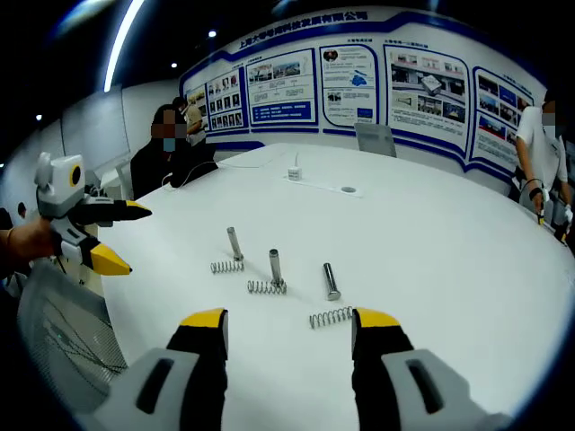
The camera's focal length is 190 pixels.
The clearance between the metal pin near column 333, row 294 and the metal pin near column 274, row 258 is 6 centimeters.
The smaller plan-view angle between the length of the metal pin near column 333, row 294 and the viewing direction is 3 deg.
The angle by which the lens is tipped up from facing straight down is 59 deg.
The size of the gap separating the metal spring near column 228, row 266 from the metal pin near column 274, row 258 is 6 centimeters.
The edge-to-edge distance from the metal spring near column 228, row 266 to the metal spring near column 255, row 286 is 3 centimeters.
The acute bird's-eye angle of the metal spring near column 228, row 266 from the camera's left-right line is 6 deg.
